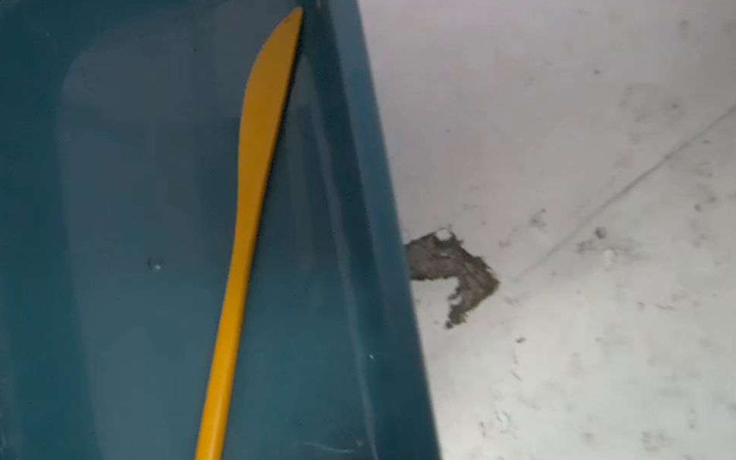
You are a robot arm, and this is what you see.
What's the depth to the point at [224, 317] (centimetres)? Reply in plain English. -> I'd estimate 16.5 centimeters.
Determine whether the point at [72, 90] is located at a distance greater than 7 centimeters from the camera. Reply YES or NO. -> YES
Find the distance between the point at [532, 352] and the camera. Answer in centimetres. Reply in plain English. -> Approximately 16.8 centimeters.
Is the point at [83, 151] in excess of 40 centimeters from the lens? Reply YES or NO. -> NO
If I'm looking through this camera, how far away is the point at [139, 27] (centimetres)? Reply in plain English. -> Looks like 16.8 centimeters.
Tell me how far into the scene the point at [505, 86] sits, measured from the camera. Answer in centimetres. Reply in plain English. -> The camera is 16.8 centimeters from the point at [505, 86].
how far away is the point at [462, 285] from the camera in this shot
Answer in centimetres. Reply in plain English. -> About 16.8 centimeters.
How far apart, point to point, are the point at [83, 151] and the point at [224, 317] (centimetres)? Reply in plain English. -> I'd say 7.7 centimeters.
